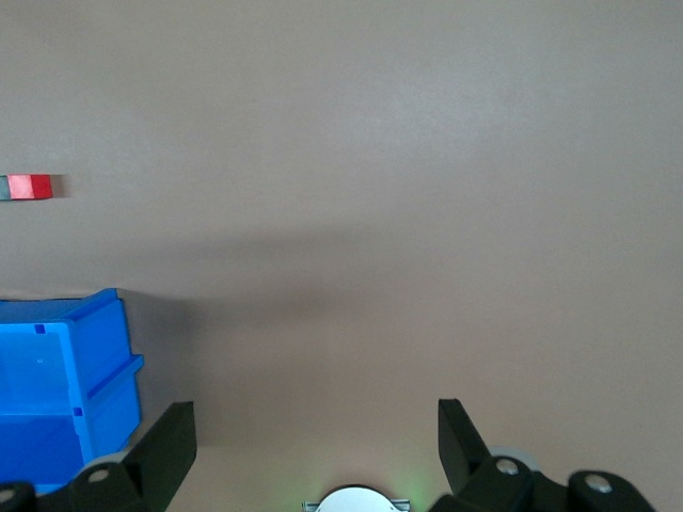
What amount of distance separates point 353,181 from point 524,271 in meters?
0.282

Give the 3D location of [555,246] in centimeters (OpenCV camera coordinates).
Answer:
(30.4, -1.6, 59.2)

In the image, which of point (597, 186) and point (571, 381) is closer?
point (597, 186)

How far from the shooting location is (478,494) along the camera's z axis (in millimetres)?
94

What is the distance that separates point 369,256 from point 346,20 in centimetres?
32.1

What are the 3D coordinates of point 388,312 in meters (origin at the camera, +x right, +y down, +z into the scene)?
(0.068, 0.083, 0.630)

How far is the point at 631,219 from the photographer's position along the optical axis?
576 mm

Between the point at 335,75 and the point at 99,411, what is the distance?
1.857 ft

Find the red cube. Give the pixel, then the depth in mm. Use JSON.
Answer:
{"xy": [40, 188], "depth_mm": 597}

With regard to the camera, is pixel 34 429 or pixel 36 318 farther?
pixel 34 429

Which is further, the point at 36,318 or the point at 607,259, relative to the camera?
the point at 607,259

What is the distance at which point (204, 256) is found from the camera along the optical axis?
0.629m

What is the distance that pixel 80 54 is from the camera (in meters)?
0.573

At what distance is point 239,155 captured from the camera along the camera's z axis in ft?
1.940

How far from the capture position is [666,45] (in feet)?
1.721

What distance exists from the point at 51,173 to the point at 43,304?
0.199m

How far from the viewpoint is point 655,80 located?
1.753ft

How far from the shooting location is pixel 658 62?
0.529 metres
